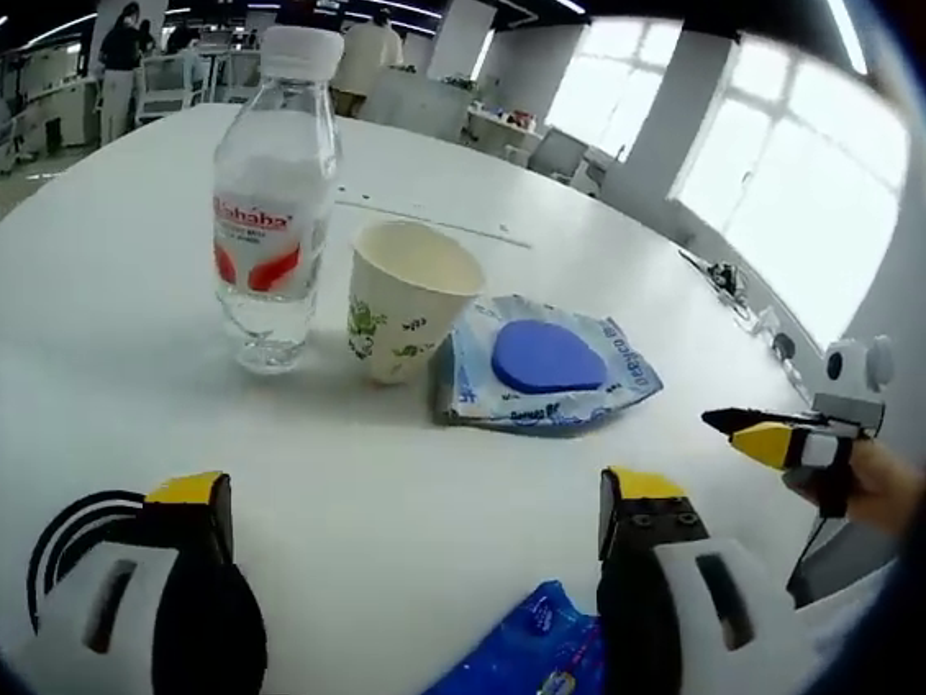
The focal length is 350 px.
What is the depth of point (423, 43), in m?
4.275
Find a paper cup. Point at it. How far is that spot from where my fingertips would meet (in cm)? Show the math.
Where the fingertips would meet: pixel (409, 457), depth ~ 12.4 cm
Paper cup: pixel (392, 249), depth ~ 19.4 cm
Ahead = object depth - fingertip depth = 19.4 - 12.4 = 7.0 cm
Right of the fingertips ~ -1.1 cm
Down from the fingertips ~ -9.3 cm
Straight-line distance = sqrt(ahead**2 + right**2 + down**2) = sqrt(7.0**2 + (-1.1)**2 + (-9.3)**2) = 11.7 cm
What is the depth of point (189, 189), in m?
0.321
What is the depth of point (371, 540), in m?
0.139
